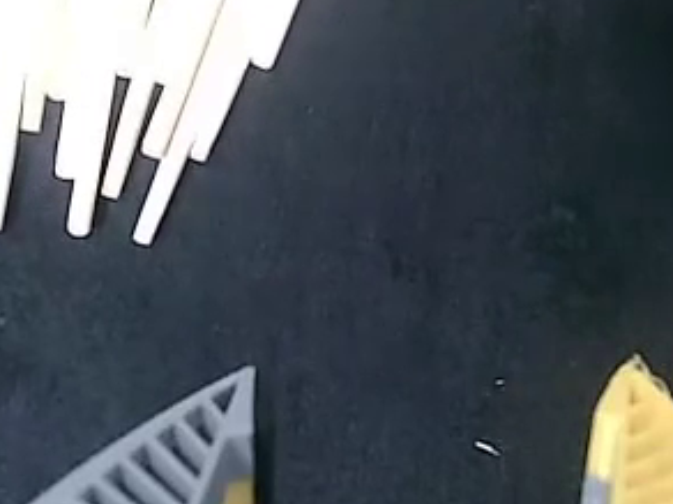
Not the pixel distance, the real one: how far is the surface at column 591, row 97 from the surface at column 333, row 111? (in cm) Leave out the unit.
6.1

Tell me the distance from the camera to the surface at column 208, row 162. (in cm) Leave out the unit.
25.5

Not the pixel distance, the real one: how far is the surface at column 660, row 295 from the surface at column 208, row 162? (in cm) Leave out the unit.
11.4

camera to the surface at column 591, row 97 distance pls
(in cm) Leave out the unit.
24.9

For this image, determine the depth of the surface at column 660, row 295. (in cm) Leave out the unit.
25.5

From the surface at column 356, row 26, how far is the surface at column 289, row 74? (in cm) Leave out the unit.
2.0

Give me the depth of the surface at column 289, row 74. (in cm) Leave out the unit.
25.2

